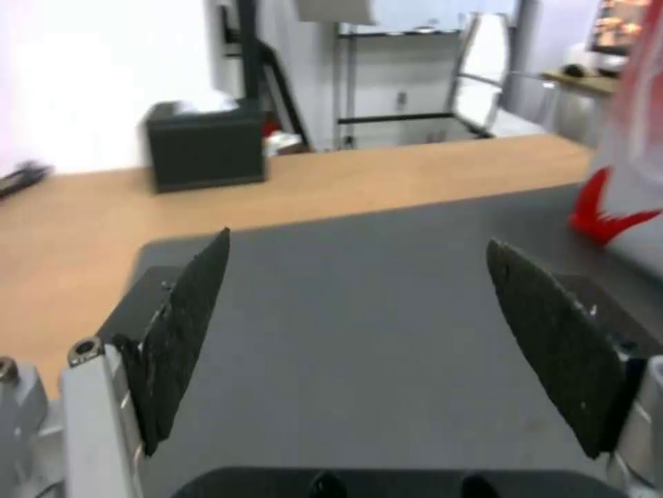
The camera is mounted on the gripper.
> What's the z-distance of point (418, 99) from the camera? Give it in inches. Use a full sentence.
The range from the camera to point (418, 99) is 126 inches.
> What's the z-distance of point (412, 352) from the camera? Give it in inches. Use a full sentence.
The range from the camera to point (412, 352) is 13 inches.
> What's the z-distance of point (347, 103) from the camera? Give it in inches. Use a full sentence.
The range from the camera to point (347, 103) is 118 inches.
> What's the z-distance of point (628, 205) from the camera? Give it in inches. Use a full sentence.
The range from the camera to point (628, 205) is 17 inches.
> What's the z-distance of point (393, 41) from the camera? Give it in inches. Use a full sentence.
The range from the camera to point (393, 41) is 115 inches.
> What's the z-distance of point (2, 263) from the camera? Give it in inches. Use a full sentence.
The range from the camera to point (2, 263) is 17 inches.
